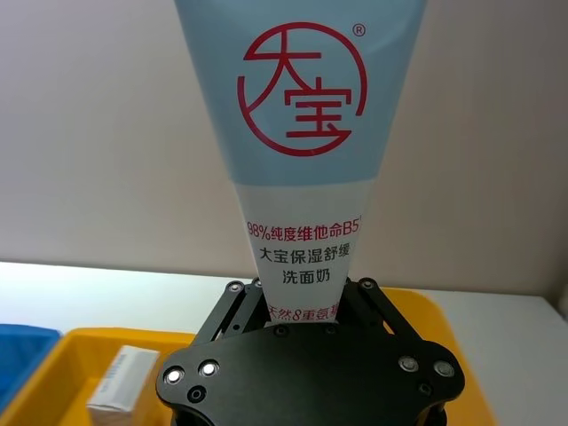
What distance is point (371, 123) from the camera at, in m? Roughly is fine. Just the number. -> 0.09
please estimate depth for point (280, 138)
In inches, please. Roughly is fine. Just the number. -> 4
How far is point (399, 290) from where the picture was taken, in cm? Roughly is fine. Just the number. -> 38
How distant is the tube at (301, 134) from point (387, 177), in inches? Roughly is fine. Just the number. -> 17
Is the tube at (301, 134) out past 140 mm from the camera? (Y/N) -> N.
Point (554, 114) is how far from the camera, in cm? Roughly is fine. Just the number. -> 42
